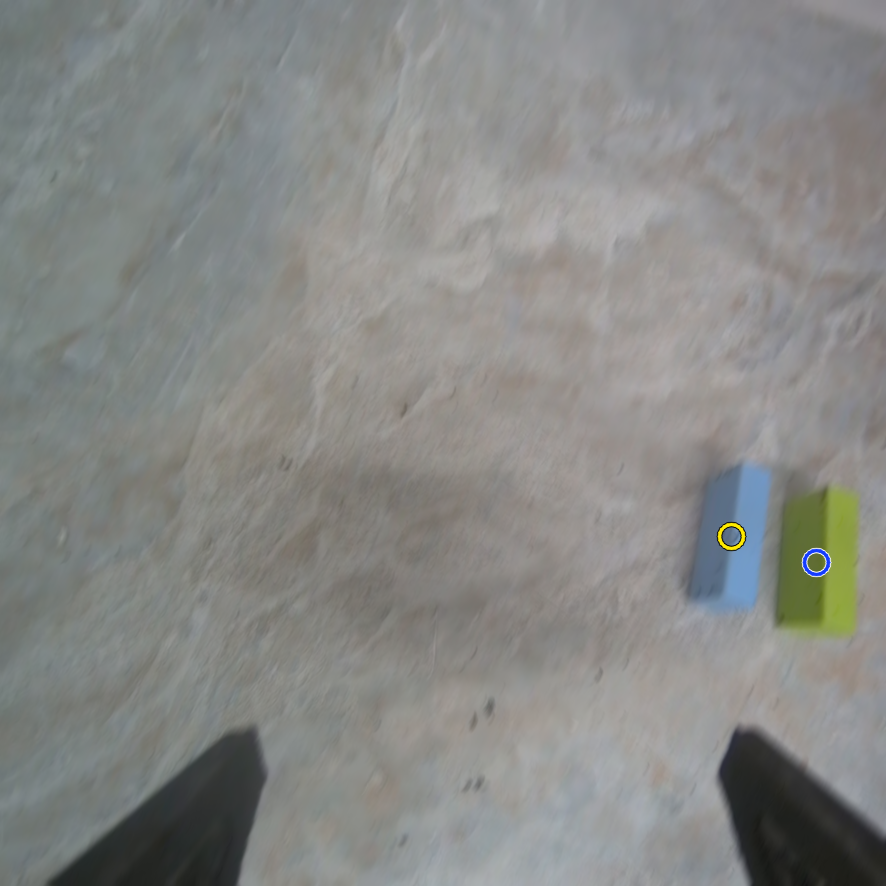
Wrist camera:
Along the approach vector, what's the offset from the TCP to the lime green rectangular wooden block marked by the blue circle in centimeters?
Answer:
Estimated 11.8 cm.
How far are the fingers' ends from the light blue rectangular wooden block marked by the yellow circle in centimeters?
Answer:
roughly 16.3 cm
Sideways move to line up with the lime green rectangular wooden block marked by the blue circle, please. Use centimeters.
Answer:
14.8 cm to the right.
